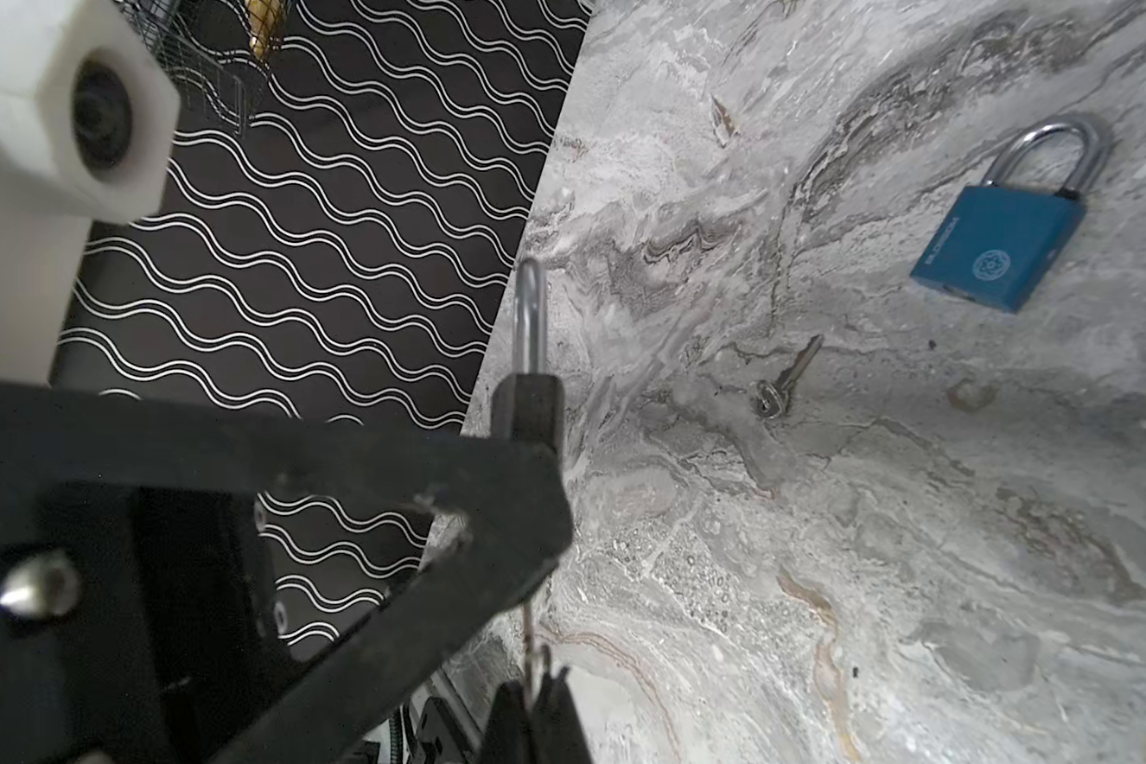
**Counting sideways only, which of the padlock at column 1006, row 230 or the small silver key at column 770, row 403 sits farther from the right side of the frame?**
the small silver key

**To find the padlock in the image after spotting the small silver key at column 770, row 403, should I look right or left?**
right

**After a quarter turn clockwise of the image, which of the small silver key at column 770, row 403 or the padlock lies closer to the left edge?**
the small silver key

